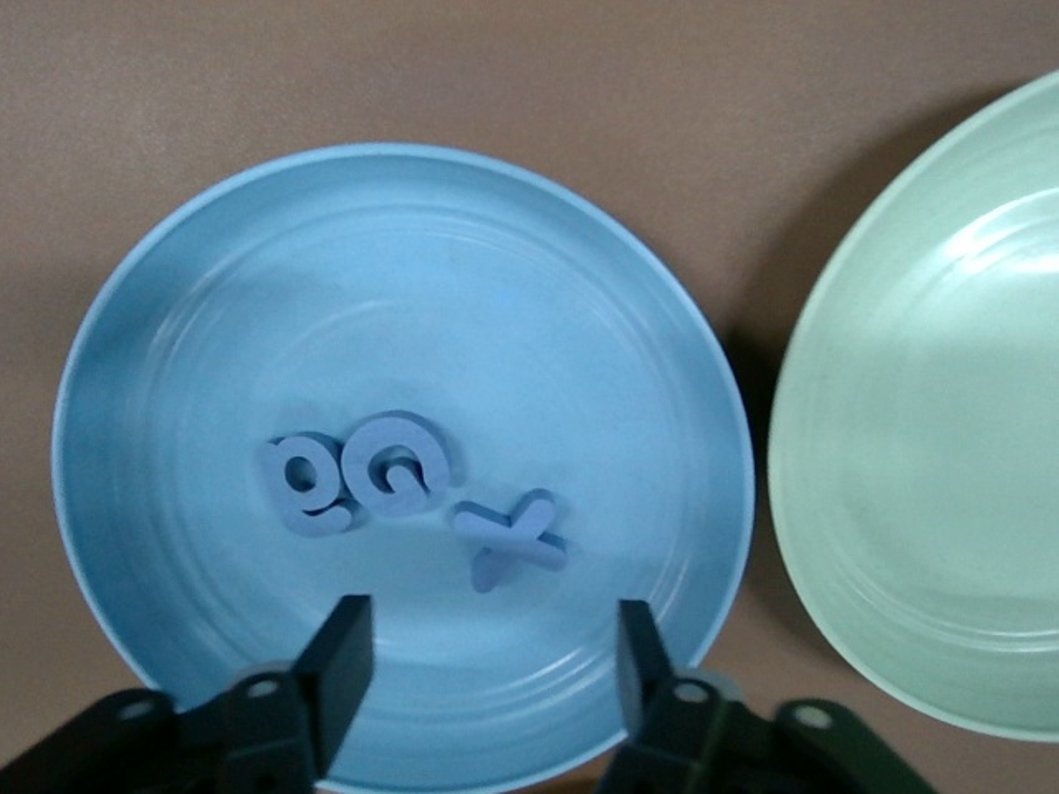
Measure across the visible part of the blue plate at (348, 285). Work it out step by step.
Physical size ≈ 19.6 cm
Opposite edges: (96, 299), (716, 630)
Size in the image = √((716 - 96)² + (630 - 299)²) = 703 px
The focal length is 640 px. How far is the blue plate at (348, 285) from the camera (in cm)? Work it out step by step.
Depth = focal length × physical size / size in the image = 640 × 19.6 / 703 = 17.8 cm
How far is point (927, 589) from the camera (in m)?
0.208
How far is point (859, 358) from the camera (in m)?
0.187
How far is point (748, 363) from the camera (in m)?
0.198
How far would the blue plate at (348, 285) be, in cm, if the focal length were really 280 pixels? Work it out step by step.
Depth = focal length × physical size / size in the image = 280 × 19.6 / 703 = 7.8 cm
